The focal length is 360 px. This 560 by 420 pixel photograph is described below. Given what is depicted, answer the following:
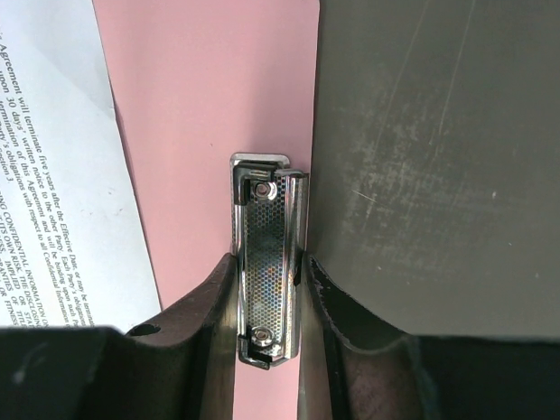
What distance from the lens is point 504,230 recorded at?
14.0 centimetres

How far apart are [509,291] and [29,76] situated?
212 millimetres

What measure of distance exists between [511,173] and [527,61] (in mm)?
39

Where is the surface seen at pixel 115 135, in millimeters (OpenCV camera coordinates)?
(-63, -29, 135)

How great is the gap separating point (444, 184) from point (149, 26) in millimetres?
122

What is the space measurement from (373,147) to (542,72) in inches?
2.36

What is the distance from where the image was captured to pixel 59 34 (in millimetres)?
126

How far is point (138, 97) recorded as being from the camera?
13.0 centimetres

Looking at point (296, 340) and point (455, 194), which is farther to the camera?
point (296, 340)

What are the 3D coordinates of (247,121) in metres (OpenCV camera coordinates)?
(-0.012, -0.032, 0.130)

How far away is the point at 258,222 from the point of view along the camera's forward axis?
0.452 ft

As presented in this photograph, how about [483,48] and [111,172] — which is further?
[111,172]

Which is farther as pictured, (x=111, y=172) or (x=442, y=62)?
(x=111, y=172)

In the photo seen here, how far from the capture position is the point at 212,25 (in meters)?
0.120

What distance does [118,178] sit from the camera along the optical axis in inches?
5.59

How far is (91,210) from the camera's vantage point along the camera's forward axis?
148 millimetres

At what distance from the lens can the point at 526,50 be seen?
0.116 meters

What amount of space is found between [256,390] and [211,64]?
15.8 centimetres

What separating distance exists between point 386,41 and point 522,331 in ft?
0.458

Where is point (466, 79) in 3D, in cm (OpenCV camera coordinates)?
(6.4, -4.5, 12.1)

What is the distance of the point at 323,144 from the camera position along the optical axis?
0.133m
